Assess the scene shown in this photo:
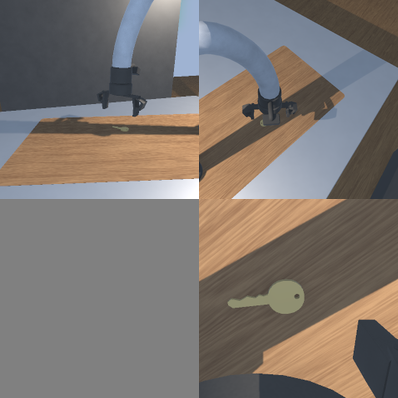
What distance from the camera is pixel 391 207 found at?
0.164 m

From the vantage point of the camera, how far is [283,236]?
0.533 feet

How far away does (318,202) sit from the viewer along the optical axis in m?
0.156

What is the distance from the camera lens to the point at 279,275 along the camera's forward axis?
0.571 feet

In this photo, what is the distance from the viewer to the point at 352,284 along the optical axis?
0.185m

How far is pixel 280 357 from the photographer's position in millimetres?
205

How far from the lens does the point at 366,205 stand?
162mm

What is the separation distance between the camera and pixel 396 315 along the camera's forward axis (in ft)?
0.659

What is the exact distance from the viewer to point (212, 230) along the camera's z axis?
15.4 centimetres
